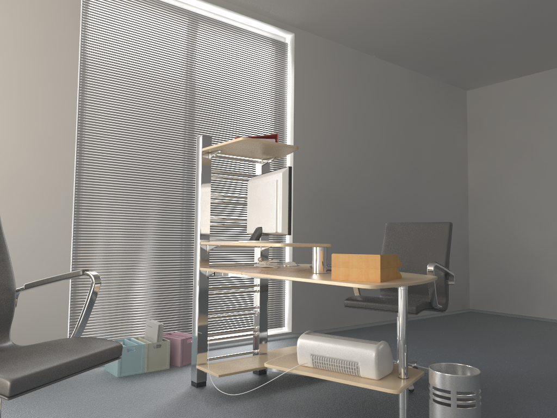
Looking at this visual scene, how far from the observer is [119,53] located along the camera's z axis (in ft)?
12.1

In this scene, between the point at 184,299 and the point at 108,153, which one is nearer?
the point at 108,153

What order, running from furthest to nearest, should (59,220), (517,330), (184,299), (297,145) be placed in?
(517,330) > (297,145) > (184,299) > (59,220)

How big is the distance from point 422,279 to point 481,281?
460cm

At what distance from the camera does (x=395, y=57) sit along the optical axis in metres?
5.46

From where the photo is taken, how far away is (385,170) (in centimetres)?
548

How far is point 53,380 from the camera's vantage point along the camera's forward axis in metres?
1.39

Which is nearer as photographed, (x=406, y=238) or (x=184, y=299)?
(x=406, y=238)

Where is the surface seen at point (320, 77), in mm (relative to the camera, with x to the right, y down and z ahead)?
(429, -1344, 4914)

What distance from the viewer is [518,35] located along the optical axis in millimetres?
4841

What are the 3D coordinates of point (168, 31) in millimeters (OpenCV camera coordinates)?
(-903, -1452, 3955)

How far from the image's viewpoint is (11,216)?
3126mm

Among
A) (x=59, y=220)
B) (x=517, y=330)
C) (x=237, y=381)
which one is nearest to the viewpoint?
(x=237, y=381)

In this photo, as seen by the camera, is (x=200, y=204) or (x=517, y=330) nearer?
(x=200, y=204)

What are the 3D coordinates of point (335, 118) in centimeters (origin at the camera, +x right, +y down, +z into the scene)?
(59, -94, 502)

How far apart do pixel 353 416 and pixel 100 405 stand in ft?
4.47

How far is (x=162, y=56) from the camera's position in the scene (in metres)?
3.91

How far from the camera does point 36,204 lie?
3223 mm

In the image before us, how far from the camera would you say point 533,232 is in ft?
19.2

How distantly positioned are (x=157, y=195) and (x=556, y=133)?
4.70m

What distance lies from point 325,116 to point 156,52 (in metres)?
1.82

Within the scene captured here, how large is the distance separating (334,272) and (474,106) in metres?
5.28

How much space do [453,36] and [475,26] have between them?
261 millimetres
